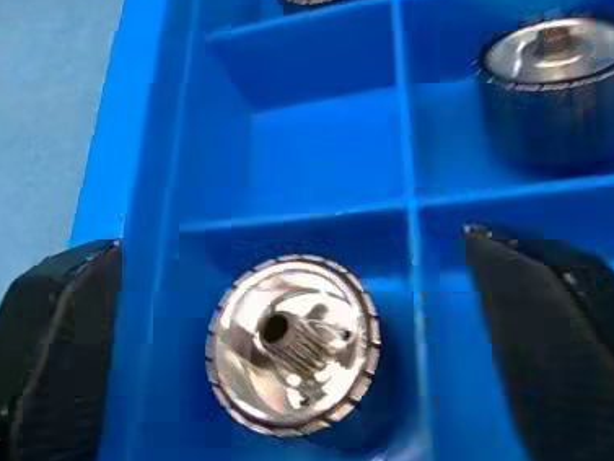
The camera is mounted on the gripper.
| gripper opening for the flanged metal roller at (293, 347) (cm) | 3.5 |
| camera range to the flanged metal roller at (293, 347) (cm) | 12.5 |
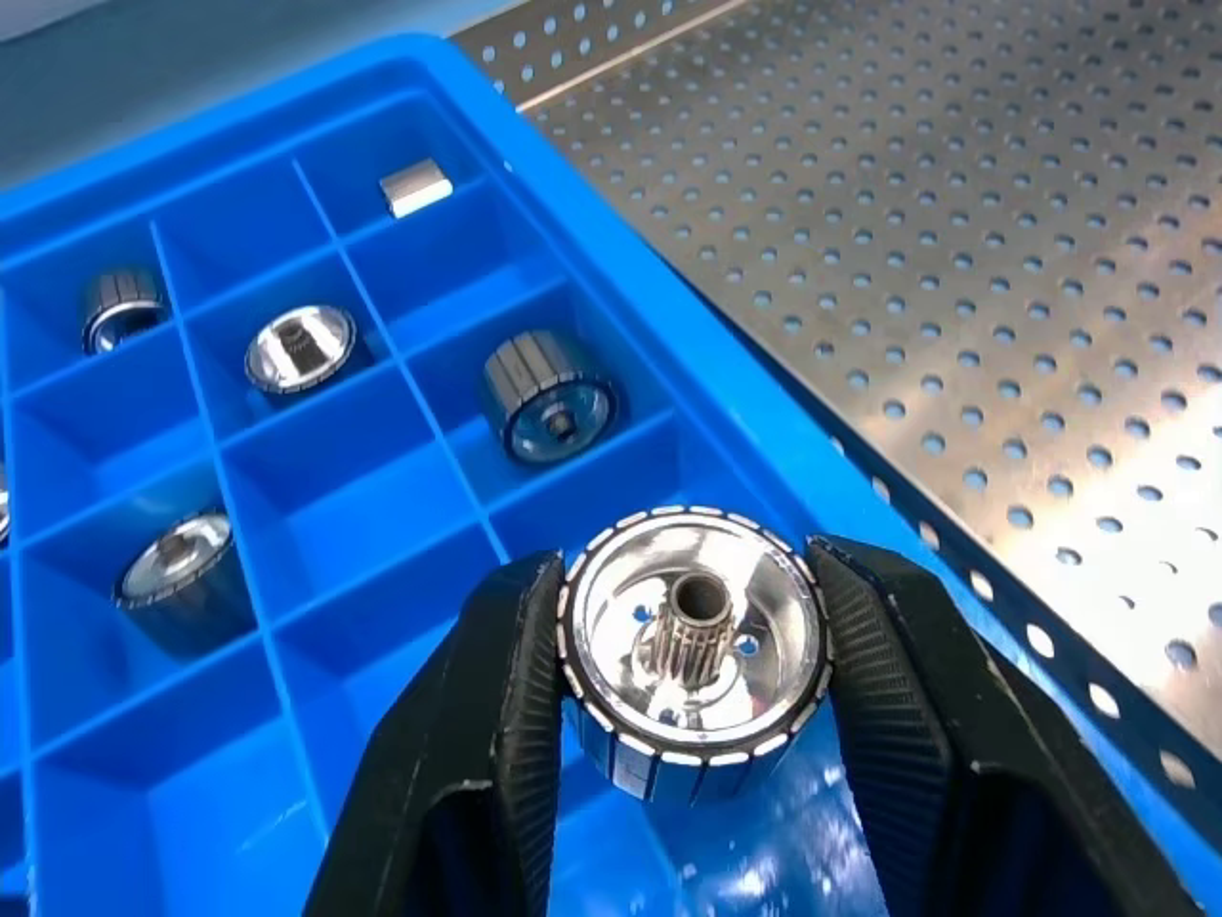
| camera range to the flanged metal roller at (694, 640) (cm) | 9.0 |
